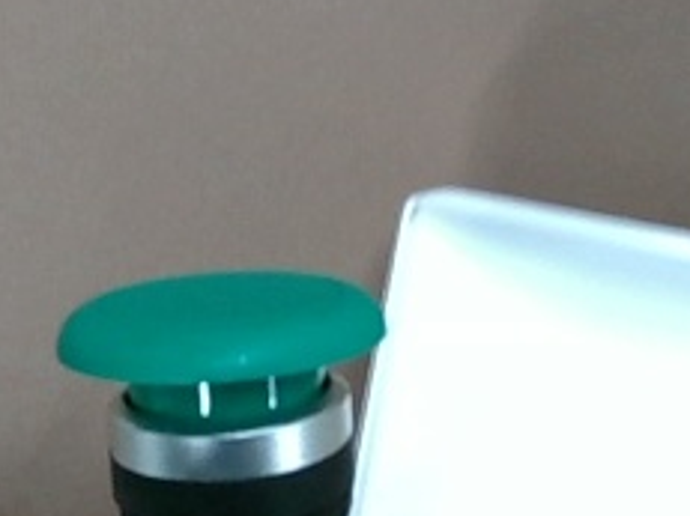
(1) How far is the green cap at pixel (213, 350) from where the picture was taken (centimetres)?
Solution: 13.5 centimetres.
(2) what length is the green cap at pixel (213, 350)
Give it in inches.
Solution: 1.5 inches.
